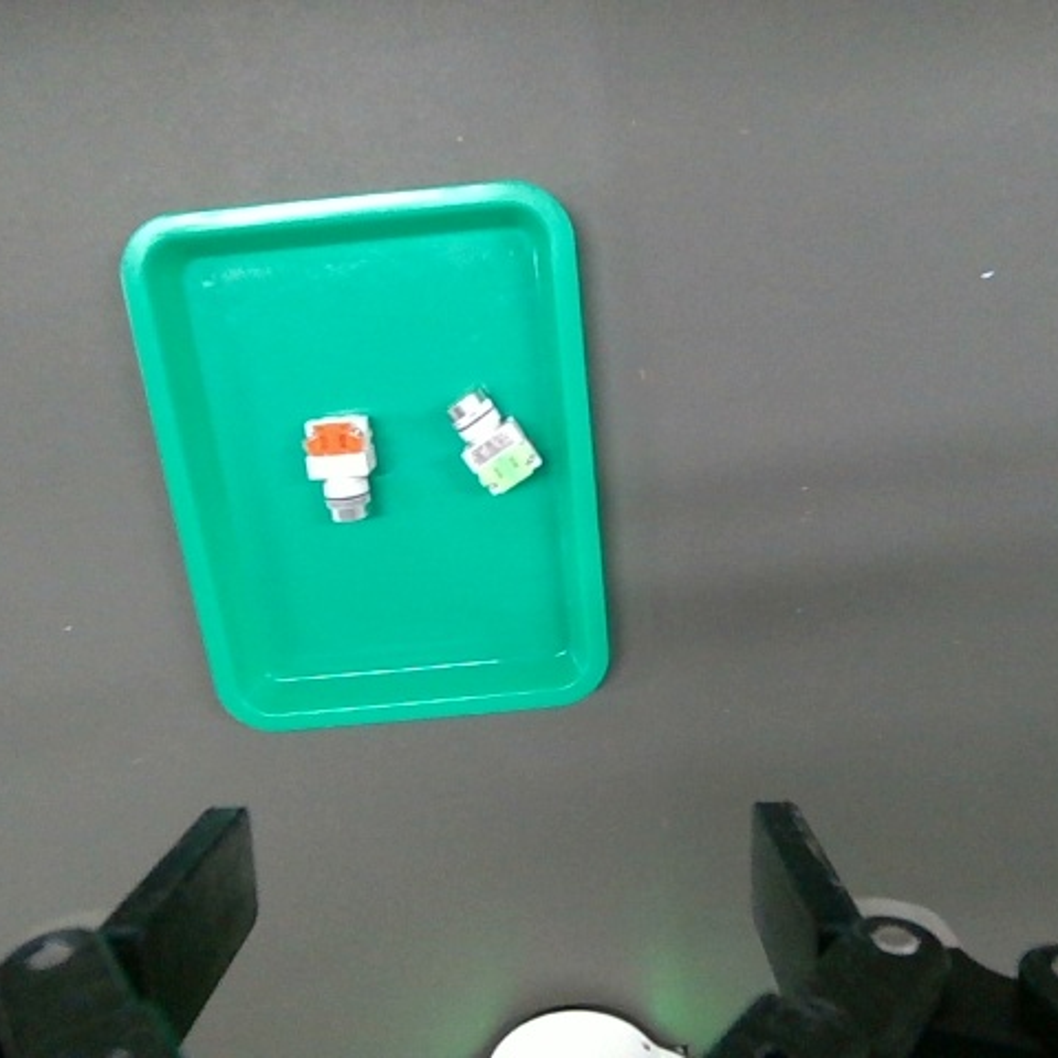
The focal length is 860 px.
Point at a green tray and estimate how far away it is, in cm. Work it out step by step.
Location: (452, 605)
Edge pixels: (342, 200), (393, 720)
Span in the image = sqrt((393 - 342)^2 + (720 - 200)^2) = 522 px
Actual span ≈ 32.9 cm
Distance = focal length * actual span / span in the image = 860 * 32.9 / 522 = 54.2 cm
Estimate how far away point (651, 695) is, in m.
0.607
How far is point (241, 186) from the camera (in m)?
0.503
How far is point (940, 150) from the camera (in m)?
0.505
